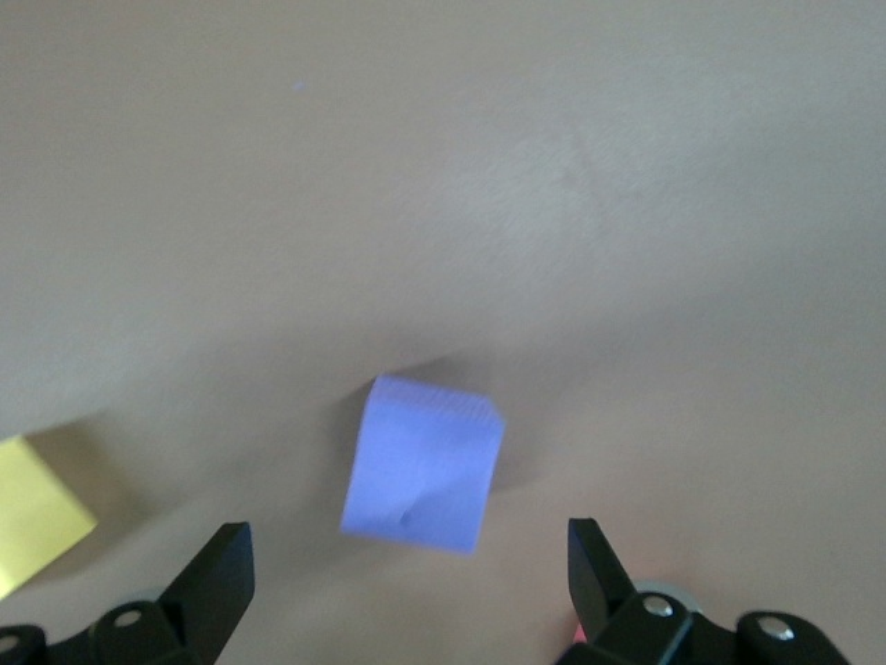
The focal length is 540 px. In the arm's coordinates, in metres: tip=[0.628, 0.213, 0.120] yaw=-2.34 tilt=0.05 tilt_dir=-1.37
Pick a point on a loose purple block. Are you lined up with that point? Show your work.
Loose purple block: at (422, 466)
Where the gripper would land: (415, 463)
Gap right in the image ≈ 0.004 m
Gap up in the image ≈ -0.001 m
Image right, in the arm's axes = (cos(yaw), sin(yaw)) = (cos(-2.34), sin(-2.34)) = (-0.696, -0.718)
Image up, in the arm's axes = (-sin(yaw), cos(yaw)) = (0.718, -0.696)
Move = gap right × image right + gap up × image up = 0.004 × (-0.696, -0.718) + (-0.001) × (0.718, -0.696) = (-0.004, -0.002) m
New position = tip + move = (0.628, 0.213) + (-0.004, -0.002) = (0.624, 0.211) m
Distance to move = √((-0.004)² + (-0.002)²) = 0.004 m
Lined up (within 0.02 m)? 0.004 < 0.02, so yes
